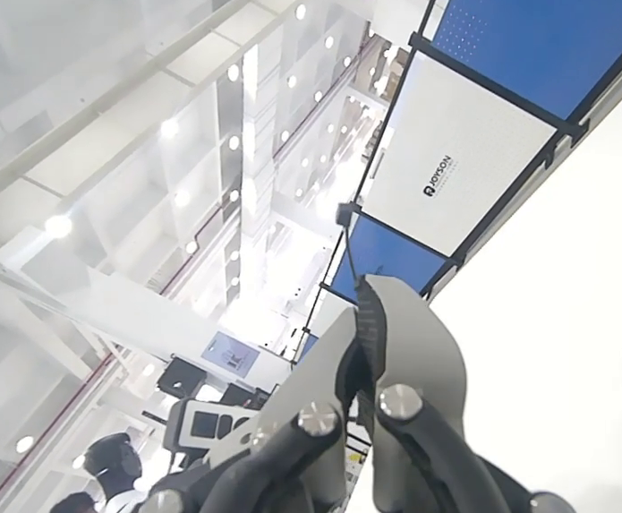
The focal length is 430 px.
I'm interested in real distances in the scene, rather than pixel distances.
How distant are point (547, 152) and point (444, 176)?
0.692 meters

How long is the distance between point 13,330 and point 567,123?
323.60 inches

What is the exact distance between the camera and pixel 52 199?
6799 mm

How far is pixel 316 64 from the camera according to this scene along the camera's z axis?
33.313ft

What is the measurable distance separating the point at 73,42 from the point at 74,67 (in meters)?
0.354

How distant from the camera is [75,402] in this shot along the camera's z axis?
8.150m

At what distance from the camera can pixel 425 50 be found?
2413mm

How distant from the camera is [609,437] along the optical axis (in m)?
0.197

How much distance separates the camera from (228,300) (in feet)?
31.067

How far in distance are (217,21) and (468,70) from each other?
291.57 inches

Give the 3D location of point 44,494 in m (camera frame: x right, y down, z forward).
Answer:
(-5.266, 4.853, 8.291)

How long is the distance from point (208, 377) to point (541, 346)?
606.0 cm

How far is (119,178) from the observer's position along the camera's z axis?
25.662 feet

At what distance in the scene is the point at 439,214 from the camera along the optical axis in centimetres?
320.9

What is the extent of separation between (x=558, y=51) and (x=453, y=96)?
58.4 cm

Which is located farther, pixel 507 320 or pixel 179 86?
pixel 179 86

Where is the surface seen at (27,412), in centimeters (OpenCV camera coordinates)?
(-515.6, 296.9, 793.4)

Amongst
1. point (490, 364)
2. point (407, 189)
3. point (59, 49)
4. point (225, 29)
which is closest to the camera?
point (490, 364)

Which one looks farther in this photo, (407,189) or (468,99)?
(407,189)

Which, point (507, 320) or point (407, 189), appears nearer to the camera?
point (507, 320)

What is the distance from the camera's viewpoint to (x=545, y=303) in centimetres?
35.6

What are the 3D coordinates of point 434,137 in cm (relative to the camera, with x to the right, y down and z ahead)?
(88.1, -78.3, 276.6)

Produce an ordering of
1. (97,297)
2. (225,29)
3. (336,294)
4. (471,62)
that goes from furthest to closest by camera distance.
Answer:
1. (225,29)
2. (97,297)
3. (336,294)
4. (471,62)
